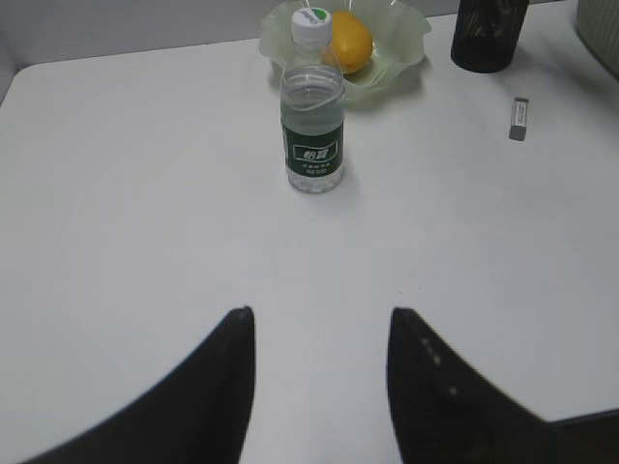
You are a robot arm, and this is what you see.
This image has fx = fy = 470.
1. Which one is closer to the lens, the bottle at (313, 114) or the surface at (466, 27), in this image? Tell me briefly.
Going with the bottle at (313, 114).
2. Please tell me whether the surface at (152, 427) or the surface at (543, 102) is farther from the camera. Tell me briefly.
The surface at (543, 102) is more distant.
3. What distance separates the surface at (604, 272) from the camera? Tell me briefly.
Somewhere near 40.5 centimeters.
4. What's the range from the camera to the surface at (70, 123)? Tell me briefly.
I'd say 57.9 centimeters.
5. How far from the camera would you say the surface at (367, 238) is? Tell me briefly.
Maybe 44.1 centimeters.
